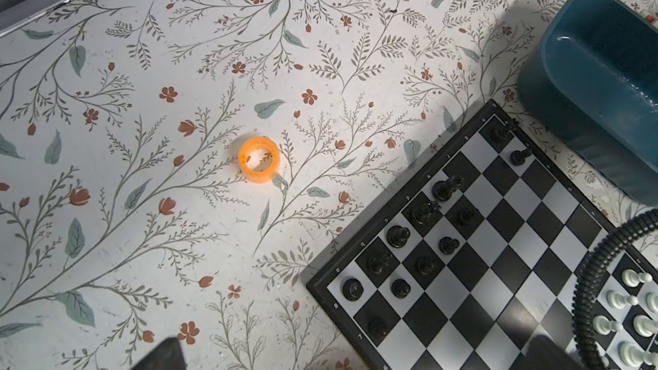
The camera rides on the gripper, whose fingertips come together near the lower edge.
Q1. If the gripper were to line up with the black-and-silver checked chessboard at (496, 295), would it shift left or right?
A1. Right, that's it.

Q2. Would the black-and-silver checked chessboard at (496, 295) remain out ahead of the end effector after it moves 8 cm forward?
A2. yes

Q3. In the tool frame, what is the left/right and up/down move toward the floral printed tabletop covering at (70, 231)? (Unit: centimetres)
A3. Move the gripper 24.3 cm left and 10.1 cm down.

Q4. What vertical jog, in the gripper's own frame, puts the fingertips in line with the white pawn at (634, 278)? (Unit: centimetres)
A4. The up/down offset of the white pawn at (634, 278) from the tool axis, in the tool frame, is 17.3 cm down.

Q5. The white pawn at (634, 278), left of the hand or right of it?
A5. Looks like right.

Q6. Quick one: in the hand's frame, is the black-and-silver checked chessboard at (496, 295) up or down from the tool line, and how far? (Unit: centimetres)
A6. It's 17.0 cm down in the gripper's frame.

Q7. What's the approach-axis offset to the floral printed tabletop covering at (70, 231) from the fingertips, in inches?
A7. It's 7.3 in.

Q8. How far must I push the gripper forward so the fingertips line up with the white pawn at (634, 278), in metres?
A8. Something like 0.198 m.

